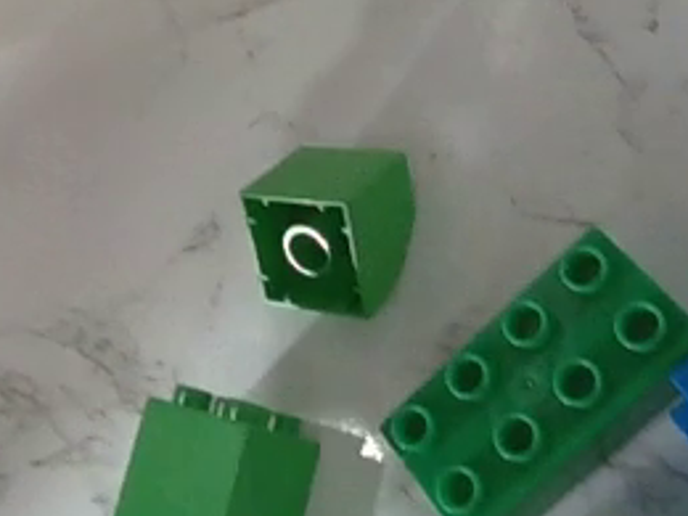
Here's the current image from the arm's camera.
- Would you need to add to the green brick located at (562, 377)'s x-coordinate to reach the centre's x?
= no
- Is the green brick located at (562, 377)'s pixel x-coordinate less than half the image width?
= no
